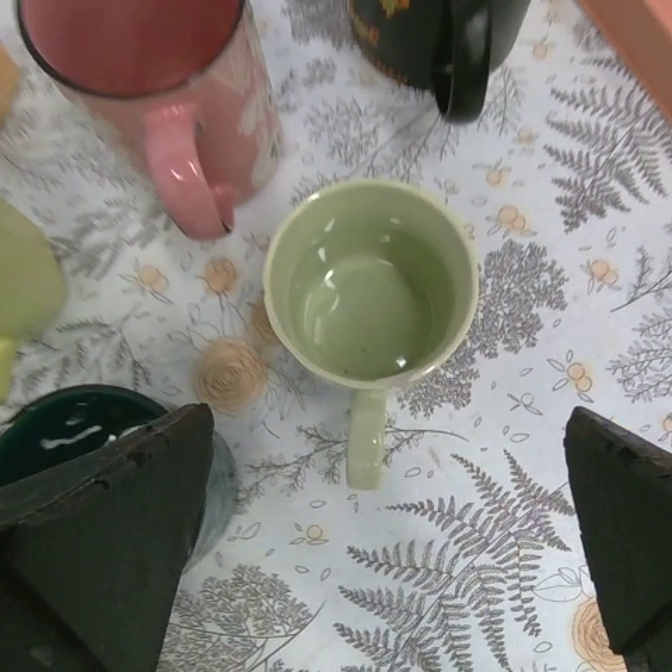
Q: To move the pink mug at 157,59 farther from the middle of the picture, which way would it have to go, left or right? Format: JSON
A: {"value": "left"}
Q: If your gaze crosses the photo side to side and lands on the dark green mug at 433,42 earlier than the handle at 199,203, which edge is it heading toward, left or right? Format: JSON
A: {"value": "left"}
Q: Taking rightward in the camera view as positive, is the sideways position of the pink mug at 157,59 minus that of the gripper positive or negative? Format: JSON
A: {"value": "negative"}
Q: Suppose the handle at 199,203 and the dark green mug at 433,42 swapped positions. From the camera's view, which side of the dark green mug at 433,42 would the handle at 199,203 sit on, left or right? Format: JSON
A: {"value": "right"}
